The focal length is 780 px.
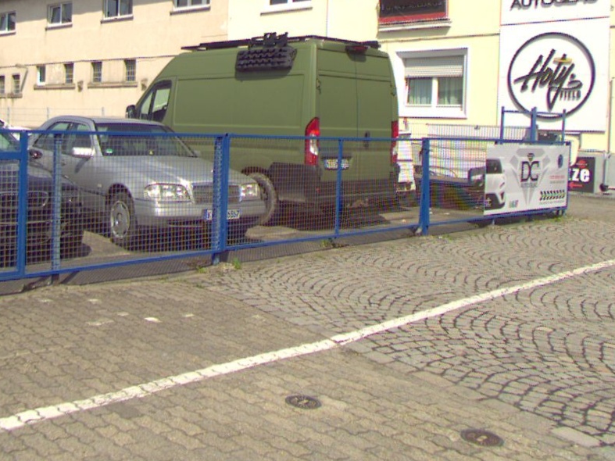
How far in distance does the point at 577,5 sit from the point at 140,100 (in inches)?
461

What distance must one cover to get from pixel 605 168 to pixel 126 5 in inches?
756

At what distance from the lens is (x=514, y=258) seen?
9391mm

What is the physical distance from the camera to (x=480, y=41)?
826 inches

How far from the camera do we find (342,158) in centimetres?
951

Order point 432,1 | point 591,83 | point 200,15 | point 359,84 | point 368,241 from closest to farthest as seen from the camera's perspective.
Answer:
point 368,241, point 359,84, point 591,83, point 432,1, point 200,15

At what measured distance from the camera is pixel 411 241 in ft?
33.3

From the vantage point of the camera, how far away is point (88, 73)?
102 ft

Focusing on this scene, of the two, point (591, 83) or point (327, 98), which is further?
point (591, 83)

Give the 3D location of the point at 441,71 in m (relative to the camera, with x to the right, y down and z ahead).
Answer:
(3.53, -4.17, 21.88)

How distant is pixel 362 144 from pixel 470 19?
42.1 ft

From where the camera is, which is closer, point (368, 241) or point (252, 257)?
point (252, 257)

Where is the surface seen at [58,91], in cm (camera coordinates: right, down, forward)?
(-1082, -576, 3244)

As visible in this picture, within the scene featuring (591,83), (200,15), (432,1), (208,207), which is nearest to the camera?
(208,207)

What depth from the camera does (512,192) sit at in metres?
12.8

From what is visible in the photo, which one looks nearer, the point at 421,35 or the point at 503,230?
the point at 503,230

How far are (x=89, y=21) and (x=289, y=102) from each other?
2309cm

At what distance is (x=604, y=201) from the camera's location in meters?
18.2

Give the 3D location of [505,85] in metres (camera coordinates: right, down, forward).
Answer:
(4.82, -3.55, 20.68)

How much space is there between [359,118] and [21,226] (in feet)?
20.2

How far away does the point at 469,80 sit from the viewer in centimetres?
2132

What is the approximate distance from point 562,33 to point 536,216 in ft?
25.4

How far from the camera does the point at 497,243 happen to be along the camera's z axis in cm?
1057
